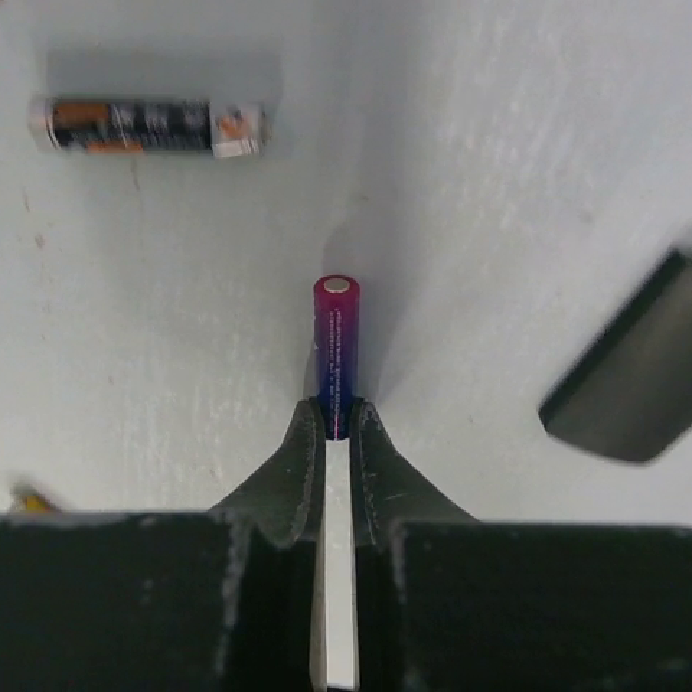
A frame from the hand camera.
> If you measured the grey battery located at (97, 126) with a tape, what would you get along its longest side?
roughly 43 mm
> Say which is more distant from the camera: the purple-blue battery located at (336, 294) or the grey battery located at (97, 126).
the purple-blue battery
